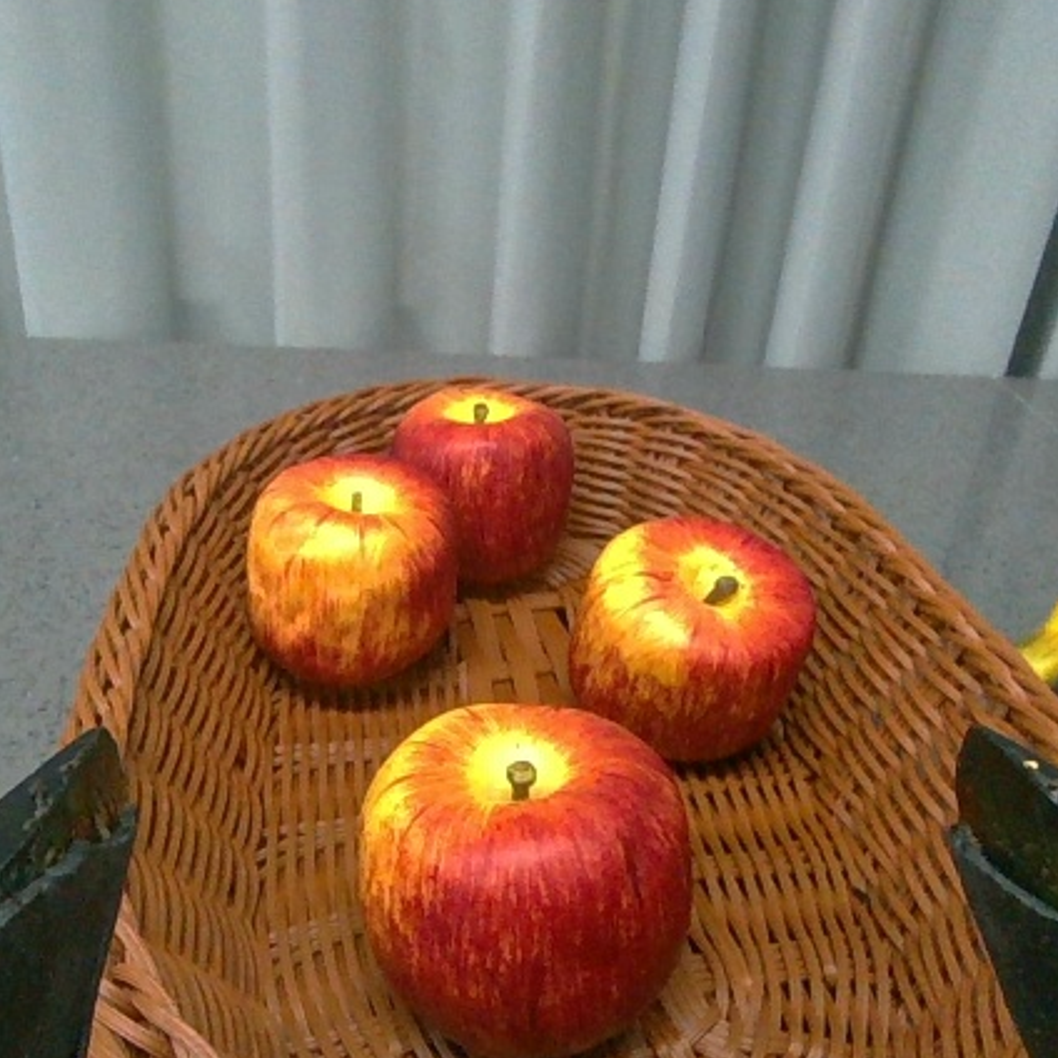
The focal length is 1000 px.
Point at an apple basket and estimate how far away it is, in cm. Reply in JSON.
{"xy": [829, 991], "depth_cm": 23.4}
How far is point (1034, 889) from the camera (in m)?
0.084
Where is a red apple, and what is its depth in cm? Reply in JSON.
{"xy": [492, 445], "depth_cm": 34.4}
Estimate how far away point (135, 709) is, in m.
0.246
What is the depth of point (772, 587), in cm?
28.3
